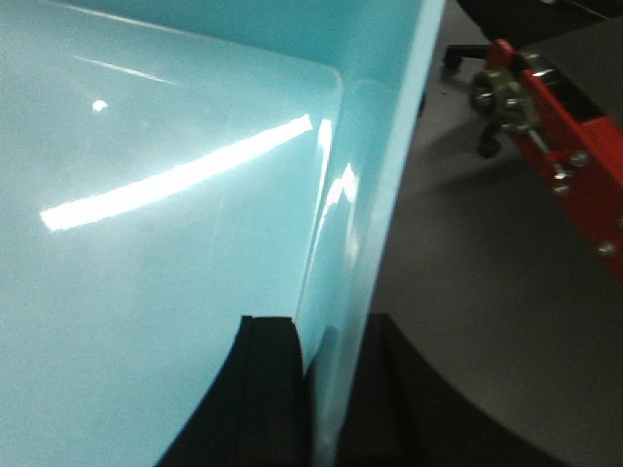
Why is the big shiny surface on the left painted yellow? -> It's light blue, not yellow.
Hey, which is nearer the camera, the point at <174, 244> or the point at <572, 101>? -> the point at <174, 244>
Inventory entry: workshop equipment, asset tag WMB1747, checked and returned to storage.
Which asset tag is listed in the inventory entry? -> The asset tag listed is WMB1747.
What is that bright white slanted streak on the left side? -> It looks like the reflection of a light on the glossy surface.
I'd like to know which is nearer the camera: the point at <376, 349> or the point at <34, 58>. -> the point at <376, 349>
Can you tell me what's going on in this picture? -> A close-up shows a shiny light blue object with a rounded edge, dark gripper tips at the bottom, and a blurry red piece of equipment on a dark grey surface behind it.
